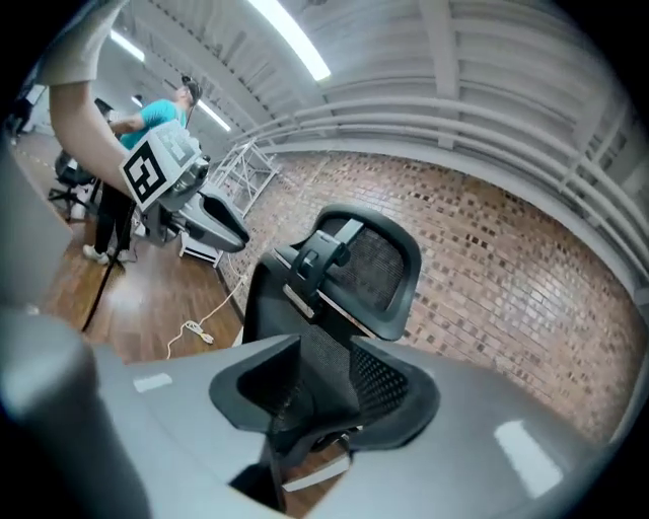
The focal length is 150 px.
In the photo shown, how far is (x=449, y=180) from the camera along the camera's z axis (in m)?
0.984

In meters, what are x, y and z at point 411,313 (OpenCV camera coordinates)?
(0.544, 0.342, 0.876)

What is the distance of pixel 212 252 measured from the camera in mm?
2306

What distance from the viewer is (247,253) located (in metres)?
1.886

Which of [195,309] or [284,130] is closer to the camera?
[195,309]

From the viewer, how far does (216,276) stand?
2.073 meters

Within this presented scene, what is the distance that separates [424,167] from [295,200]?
1409 mm

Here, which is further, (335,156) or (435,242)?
(335,156)

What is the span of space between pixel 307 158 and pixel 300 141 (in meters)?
0.679

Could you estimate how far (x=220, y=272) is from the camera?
6.976 feet

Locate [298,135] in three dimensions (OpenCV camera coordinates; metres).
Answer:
(-0.476, -2.188, 2.217)

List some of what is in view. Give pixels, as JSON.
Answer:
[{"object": "chair", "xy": [375, 265]}]

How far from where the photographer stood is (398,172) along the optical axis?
122.9 centimetres

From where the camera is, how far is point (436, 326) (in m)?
0.778

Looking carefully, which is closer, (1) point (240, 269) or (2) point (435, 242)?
(2) point (435, 242)

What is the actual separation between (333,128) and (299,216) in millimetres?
1204

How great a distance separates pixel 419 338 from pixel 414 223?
0.799m

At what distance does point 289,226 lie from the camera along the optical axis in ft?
5.410
